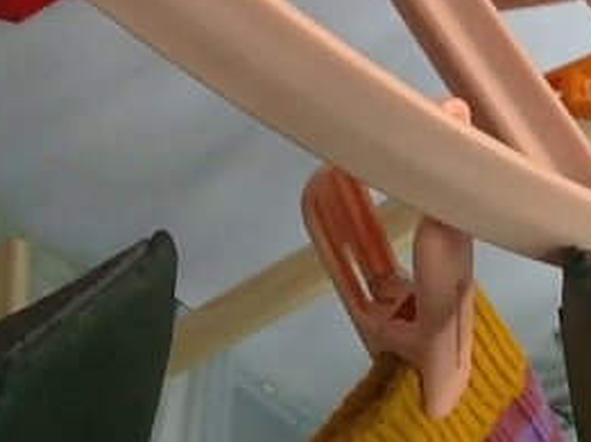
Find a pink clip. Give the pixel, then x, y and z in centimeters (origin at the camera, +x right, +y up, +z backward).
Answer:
(401, 300), at (2.0, -1.5, -16.7)

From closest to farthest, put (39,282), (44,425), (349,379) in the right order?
1. (44,425)
2. (39,282)
3. (349,379)

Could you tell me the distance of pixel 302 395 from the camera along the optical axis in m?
0.827

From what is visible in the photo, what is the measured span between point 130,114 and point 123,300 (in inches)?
19.71

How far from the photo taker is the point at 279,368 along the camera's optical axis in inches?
31.82

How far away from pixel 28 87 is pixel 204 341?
0.760 ft

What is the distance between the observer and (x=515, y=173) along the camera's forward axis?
0.133 metres

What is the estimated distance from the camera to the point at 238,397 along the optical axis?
760 mm

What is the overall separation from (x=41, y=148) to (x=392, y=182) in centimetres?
52.8

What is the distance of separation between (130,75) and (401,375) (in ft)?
1.496

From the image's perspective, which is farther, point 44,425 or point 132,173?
point 132,173

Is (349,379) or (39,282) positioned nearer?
(39,282)

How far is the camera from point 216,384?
29.30 inches

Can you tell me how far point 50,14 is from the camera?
55.4cm

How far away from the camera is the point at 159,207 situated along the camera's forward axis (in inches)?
26.33

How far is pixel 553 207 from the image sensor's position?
0.139 meters

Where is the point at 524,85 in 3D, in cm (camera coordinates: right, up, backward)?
(4.0, 2.4, -15.2)

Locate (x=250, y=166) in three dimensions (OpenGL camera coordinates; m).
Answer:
(-0.031, 0.040, -0.651)
